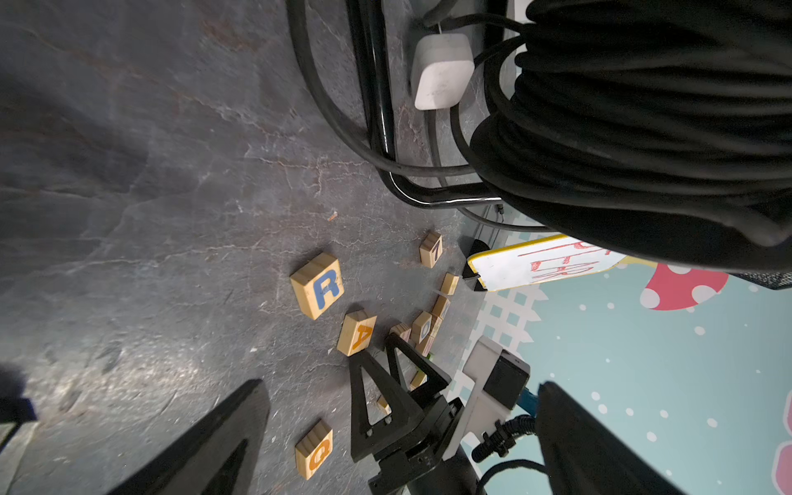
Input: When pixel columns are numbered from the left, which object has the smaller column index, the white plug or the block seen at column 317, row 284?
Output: the block
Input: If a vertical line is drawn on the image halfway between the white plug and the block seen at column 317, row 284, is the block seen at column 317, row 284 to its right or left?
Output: left
